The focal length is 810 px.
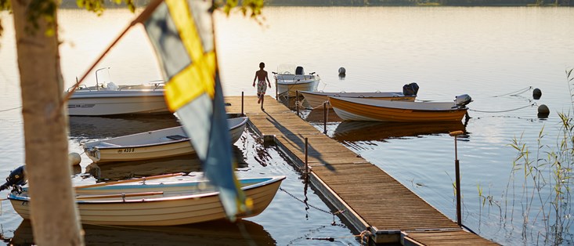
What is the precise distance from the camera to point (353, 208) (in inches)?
573

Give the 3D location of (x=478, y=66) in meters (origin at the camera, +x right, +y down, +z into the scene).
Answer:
(11.28, -3.35, 47.66)

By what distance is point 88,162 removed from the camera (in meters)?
21.3

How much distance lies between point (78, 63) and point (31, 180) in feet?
155

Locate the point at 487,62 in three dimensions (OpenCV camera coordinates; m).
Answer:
(12.32, -3.73, 49.62)

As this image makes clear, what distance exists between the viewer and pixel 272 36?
238 feet

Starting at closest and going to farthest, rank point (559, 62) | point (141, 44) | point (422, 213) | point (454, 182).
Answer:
1. point (422, 213)
2. point (454, 182)
3. point (559, 62)
4. point (141, 44)

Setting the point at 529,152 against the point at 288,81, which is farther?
the point at 288,81

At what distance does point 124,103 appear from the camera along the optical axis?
94.9 feet

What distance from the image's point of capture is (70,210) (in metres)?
5.06

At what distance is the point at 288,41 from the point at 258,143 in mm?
43276

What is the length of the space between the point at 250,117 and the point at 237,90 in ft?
38.8

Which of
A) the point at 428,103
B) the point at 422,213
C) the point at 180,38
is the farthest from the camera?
the point at 428,103

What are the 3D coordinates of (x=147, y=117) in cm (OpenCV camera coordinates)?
(-501, -18, 2903)

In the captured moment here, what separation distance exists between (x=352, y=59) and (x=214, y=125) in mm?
48127

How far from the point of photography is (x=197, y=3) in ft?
16.0

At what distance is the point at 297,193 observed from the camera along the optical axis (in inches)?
689

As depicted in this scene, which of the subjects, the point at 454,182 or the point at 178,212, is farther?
the point at 454,182

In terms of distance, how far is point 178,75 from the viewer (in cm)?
499

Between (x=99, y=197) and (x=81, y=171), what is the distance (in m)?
5.55

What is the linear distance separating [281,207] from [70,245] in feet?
38.0

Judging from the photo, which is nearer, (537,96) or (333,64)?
(537,96)

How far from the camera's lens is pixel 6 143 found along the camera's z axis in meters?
23.9
